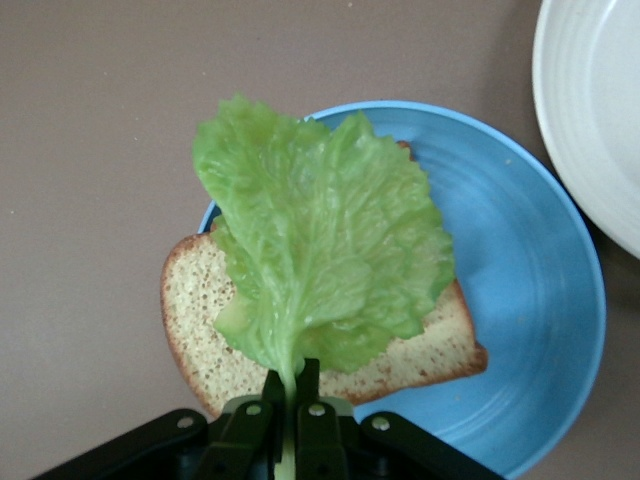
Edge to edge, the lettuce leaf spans 3 in.
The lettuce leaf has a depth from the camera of 5 in.
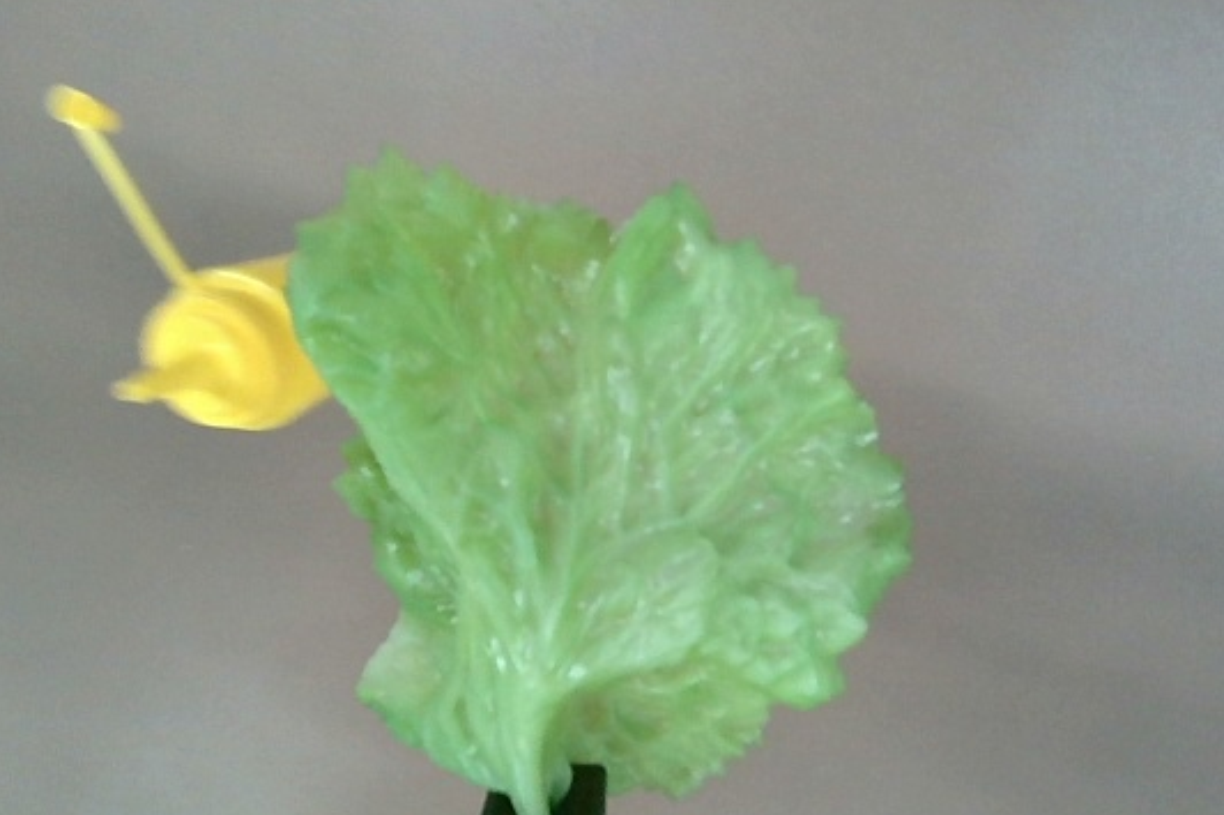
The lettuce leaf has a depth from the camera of 5 in.
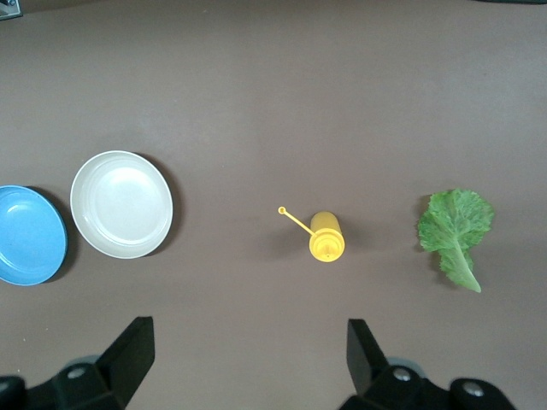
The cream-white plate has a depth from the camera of 24 in.
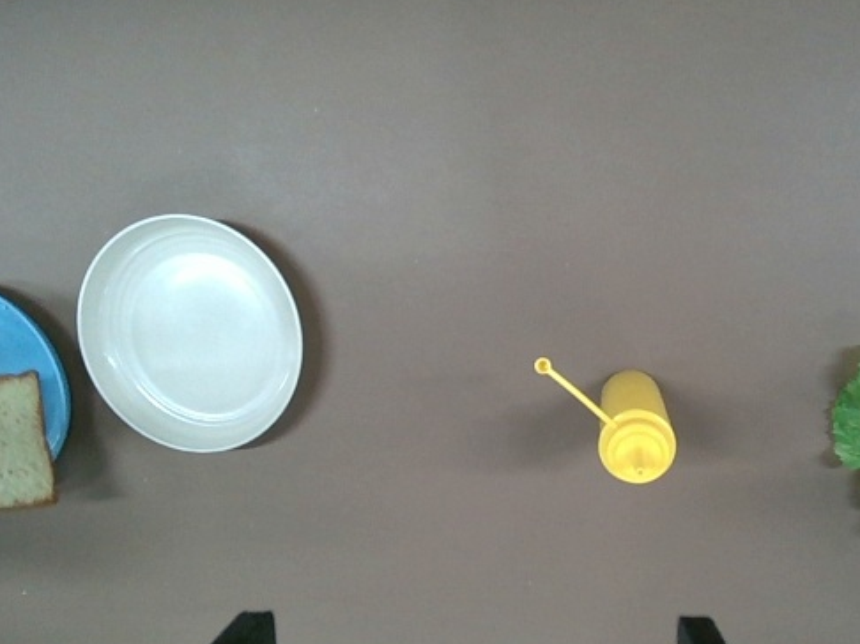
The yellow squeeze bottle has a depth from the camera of 16 in.
